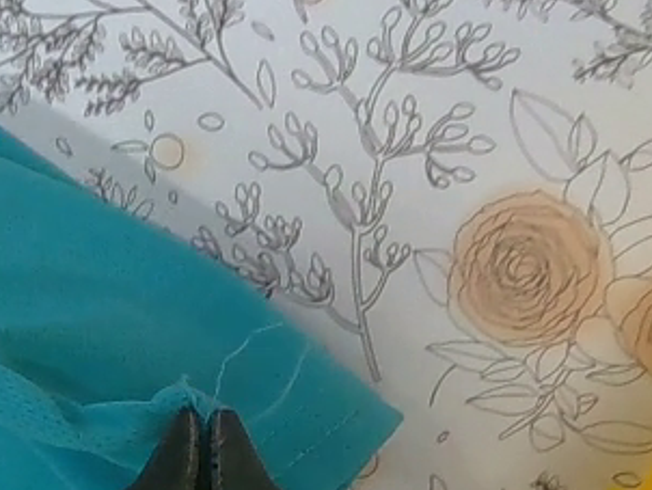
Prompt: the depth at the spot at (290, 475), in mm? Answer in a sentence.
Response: The z-distance from the camera to the spot at (290, 475) is 201 mm.

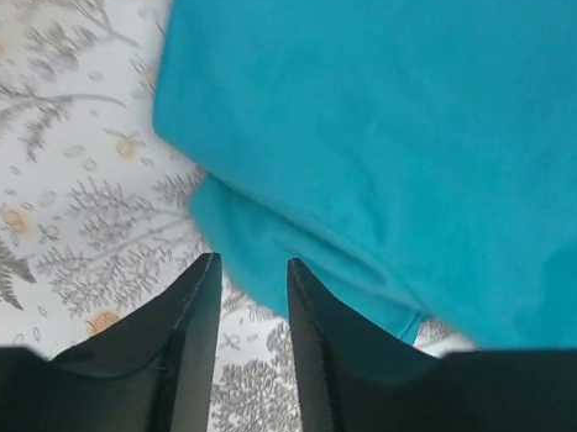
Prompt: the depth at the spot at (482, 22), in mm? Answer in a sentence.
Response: The z-distance from the camera to the spot at (482, 22) is 256 mm.

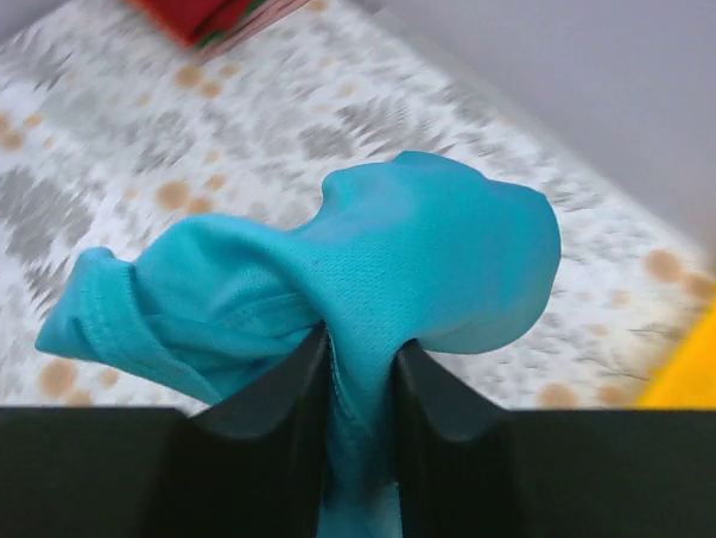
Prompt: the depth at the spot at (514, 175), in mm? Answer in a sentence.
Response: The z-distance from the camera to the spot at (514, 175) is 562 mm.

